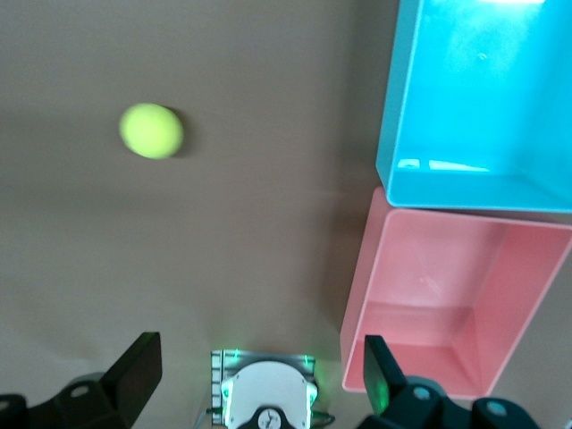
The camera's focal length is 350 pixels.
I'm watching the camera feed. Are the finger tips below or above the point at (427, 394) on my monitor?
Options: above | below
above
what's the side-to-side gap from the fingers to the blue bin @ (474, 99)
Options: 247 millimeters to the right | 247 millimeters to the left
247 millimeters to the right
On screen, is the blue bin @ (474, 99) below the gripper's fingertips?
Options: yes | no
no
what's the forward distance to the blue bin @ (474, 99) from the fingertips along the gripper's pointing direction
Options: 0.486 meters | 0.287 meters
0.287 meters
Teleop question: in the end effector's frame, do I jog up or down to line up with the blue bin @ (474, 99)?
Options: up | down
up
